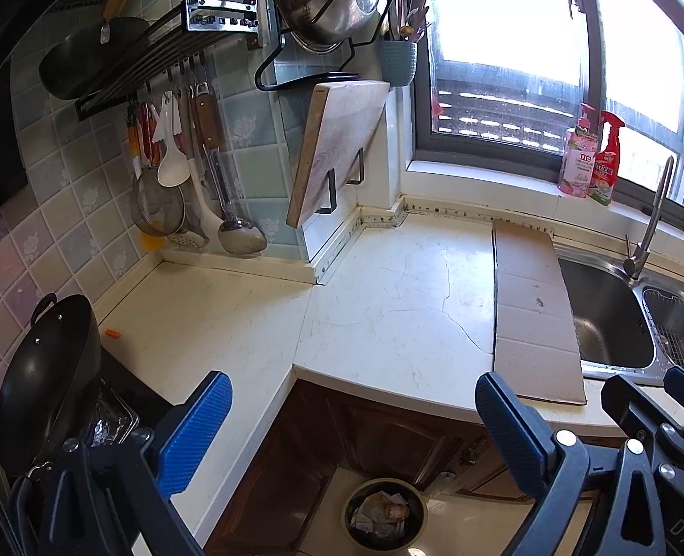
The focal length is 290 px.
Query: Where in the image can you see a flat cardboard sheet?
Result: (536, 312)
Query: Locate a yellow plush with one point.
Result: not visible
Query: Find the round bin. Give the pixel, then the depth in cm.
Result: (385, 513), 64 cm
Query: how far away is the spot at (385, 465) from the camera in this shot
I need it in cm. A rough figure will do.
Result: 65
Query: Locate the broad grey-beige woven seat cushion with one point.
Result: not in this picture
Query: Which of the spot at (362, 310) and the spot at (407, 190) is at the greater distance from the camera?
Result: spot at (407, 190)
